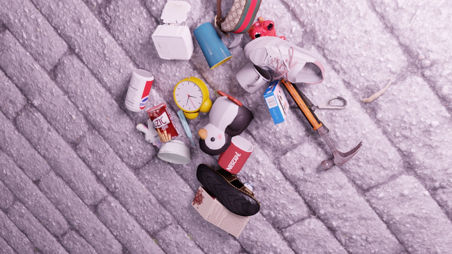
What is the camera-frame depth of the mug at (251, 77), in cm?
93.8
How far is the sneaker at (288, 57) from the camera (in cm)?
86.4
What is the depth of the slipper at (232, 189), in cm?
112.1
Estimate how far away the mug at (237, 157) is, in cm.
106.5
